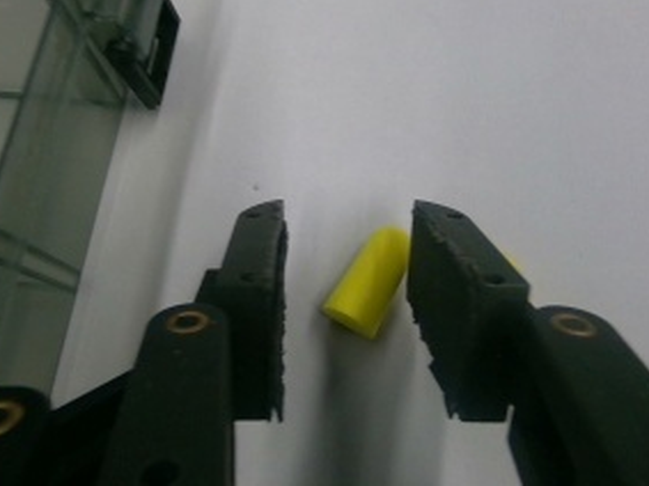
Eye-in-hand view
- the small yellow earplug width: 1 cm.
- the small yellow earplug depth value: 11 cm.
